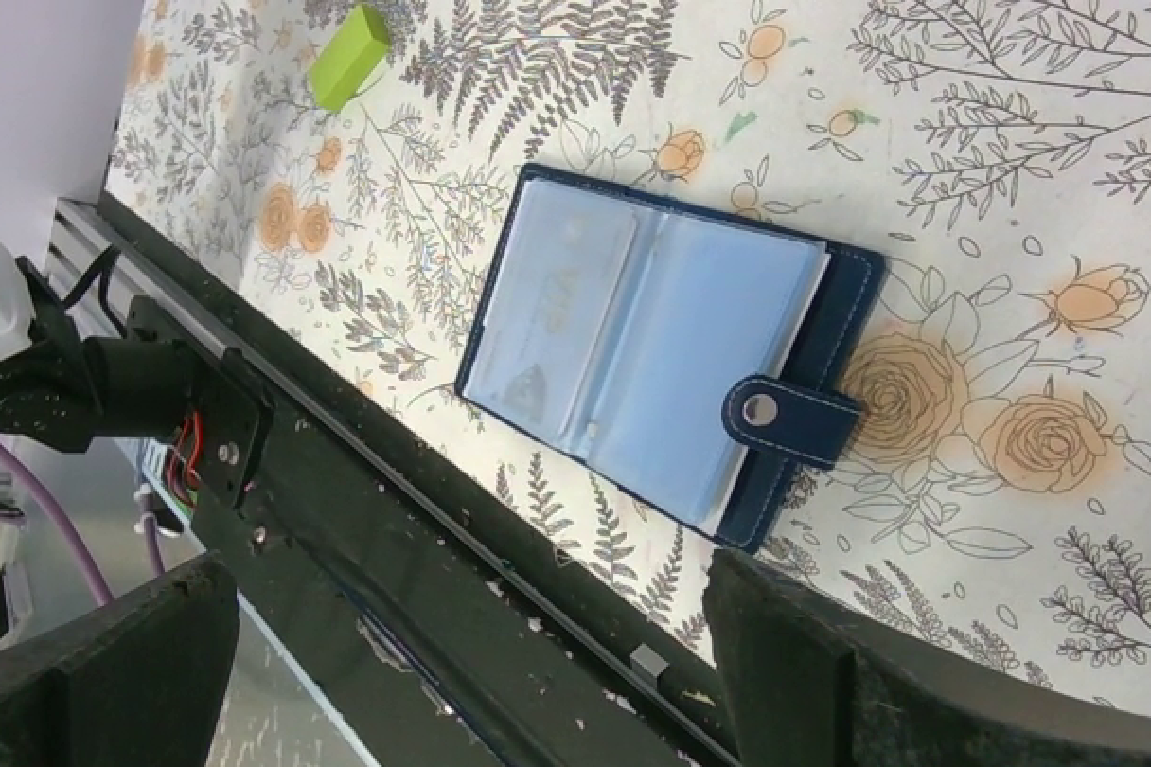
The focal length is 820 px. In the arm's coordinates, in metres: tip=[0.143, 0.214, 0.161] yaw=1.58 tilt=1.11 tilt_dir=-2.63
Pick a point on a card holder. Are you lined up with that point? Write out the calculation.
Card holder: at (777, 411)
Going straight down, the gripper lands at: (820, 528)
Offset right in the picture ≈ -0.001 m
Offset up in the picture ≈ 0.036 m
Picture right, in the arm's axes = (cos(yaw), sin(yaw)) = (cos(1.58), sin(1.58)) = (-0.009, 1.000)
Picture up, in the arm's axes = (-sin(yaw), cos(yaw)) = (-1.000, -0.009)
Move = offset right · picture right + offset up · picture up = -0.001 · (-0.009, 1.000) + 0.036 · (-1.000, -0.009) = (-0.036, -0.001) m
New position = tip + move = (0.143, 0.214) + (-0.036, -0.001) = (0.107, 0.213) m
Length of the move = √((-0.036)² + (-0.001)²) = 0.036 m
Lined up (within 0.02 m)? 0.036 ≥ 0.02, so no
